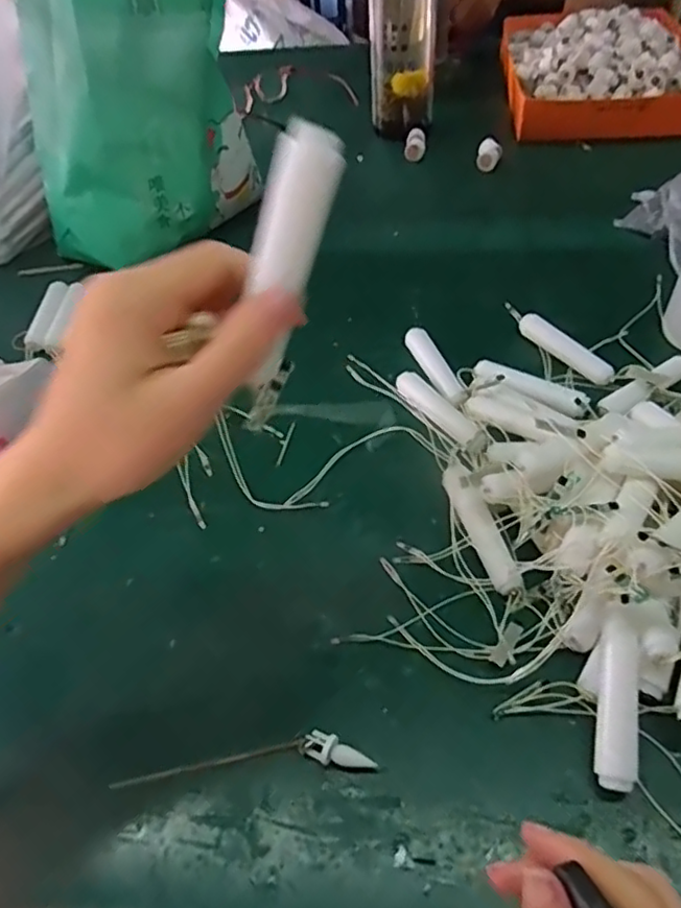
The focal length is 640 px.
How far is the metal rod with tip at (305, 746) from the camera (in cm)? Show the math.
Endpoints: (109, 784), (378, 764)
Actual span ≈ 14.1 cm
Span in pixels = sqrt((378 - 109)^2 + (784 - 764)^2) = 270 px
Depth = focal length * actual span / span in pixels = 640 * 14.1 / 270 = 33.4 cm
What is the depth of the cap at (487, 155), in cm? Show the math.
Endpoints: (488, 136), (488, 173)
Actual span ≈ 4.3 cm
Span in pixels = 173 - 136 = 37 px
Depth = focal length * actual span / span in pixels = 640 * 4.3 / 37 = 74.4 cm
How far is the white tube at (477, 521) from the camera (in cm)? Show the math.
Endpoints: (448, 465), (513, 591)
Actual span ≈ 9.1 cm
Span in pixels = sqrt((513 - 448)^2 + (591 - 465)^2) = 142 px
Depth = focal length * actual span / span in pixels = 640 * 9.1 / 142 = 41.0 cm
